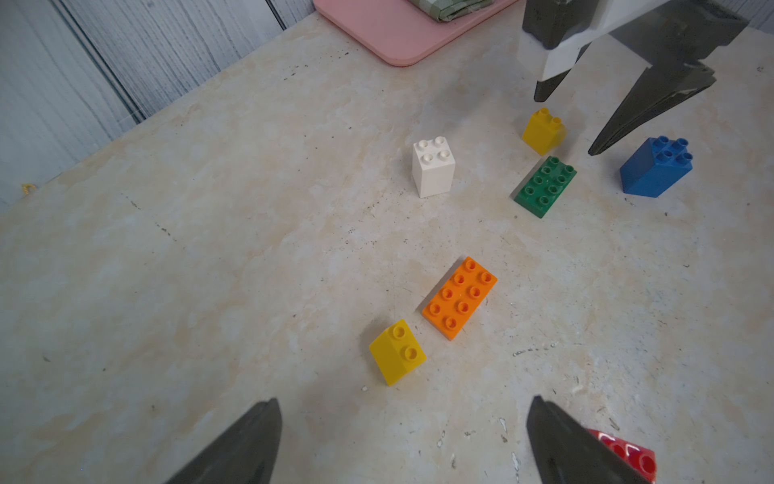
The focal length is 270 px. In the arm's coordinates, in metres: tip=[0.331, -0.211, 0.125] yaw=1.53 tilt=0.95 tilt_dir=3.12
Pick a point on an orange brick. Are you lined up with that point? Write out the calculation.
Orange brick: pixel (455, 303)
Where the gripper would land if lowered straight down: (398, 403)
Error right in the picture ≈ 0.046 m
Error up in the picture ≈ 0.067 m
Picture right, in the arm's axes = (cos(yaw), sin(yaw)) = (cos(1.53), sin(1.53)) = (0.041, 0.999)
Picture up, in the arm's axes = (-sin(yaw), cos(yaw)) = (-0.999, 0.041)
Move = error right × picture right + error up × picture up = 0.046 × (0.041, 0.999) + 0.067 × (-0.999, 0.041) = (-0.065, 0.049) m
Goal = tip + move = (0.331, -0.211) + (-0.065, 0.049) = (0.266, -0.162) m
Distance to move = √((-0.065)² + 0.049²) = 0.081 m
Lined up (within 0.02 m)? 0.081 ≥ 0.02, so no
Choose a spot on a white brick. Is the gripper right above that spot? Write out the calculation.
White brick: pixel (433, 163)
Where the gripper would land if lowered straight down: (398, 403)
Error right in the picture ≈ 0.033 m
Error up in the picture ≈ 0.174 m
Picture right, in the arm's axes = (cos(yaw), sin(yaw)) = (cos(1.53), sin(1.53)) = (0.041, 0.999)
Picture up, in the arm's axes = (-sin(yaw), cos(yaw)) = (-0.999, 0.041)
Move = error right × picture right + error up × picture up = 0.033 × (0.041, 0.999) + 0.174 × (-0.999, 0.041) = (-0.172, 0.040) m
Goal = tip + move = (0.331, -0.211) + (-0.172, 0.040) = (0.159, -0.171) m
Distance to move = √((-0.172)² + 0.040²) = 0.177 m
Lined up (within 0.02 m)? 0.177 ≥ 0.02, so no
